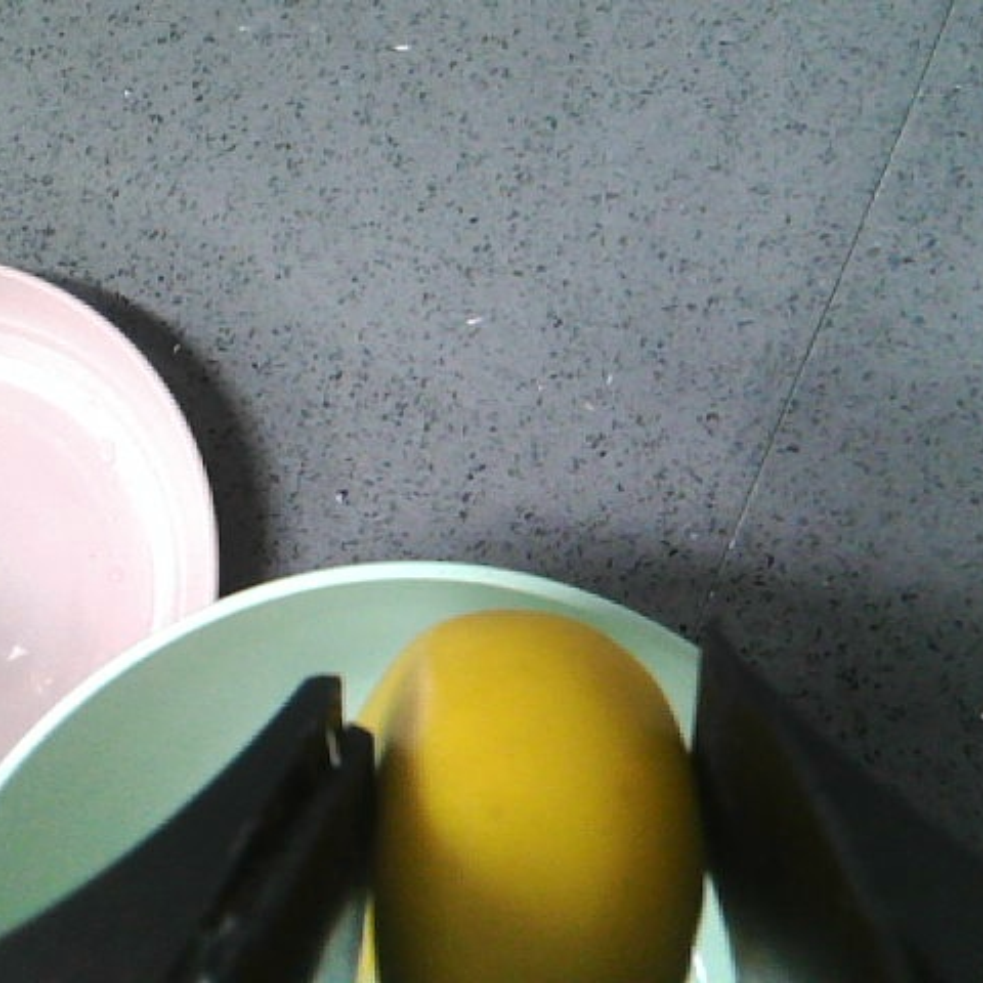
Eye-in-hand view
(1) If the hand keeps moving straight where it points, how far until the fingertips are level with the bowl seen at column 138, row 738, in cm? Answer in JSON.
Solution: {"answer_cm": 8.1}
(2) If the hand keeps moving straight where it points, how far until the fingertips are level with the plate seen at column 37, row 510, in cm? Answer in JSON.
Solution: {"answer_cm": 17.9}
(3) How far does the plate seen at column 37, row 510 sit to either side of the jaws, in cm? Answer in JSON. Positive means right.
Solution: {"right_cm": -14.4}
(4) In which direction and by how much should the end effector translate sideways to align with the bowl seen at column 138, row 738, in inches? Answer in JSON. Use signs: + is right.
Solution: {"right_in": -3.2}
